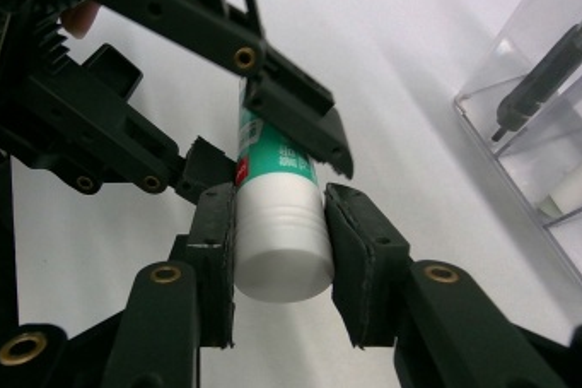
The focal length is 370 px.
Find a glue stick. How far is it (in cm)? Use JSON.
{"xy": [284, 257], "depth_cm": 7.5}
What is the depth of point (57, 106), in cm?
10.4
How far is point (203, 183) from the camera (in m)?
0.12
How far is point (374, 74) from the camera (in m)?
0.23
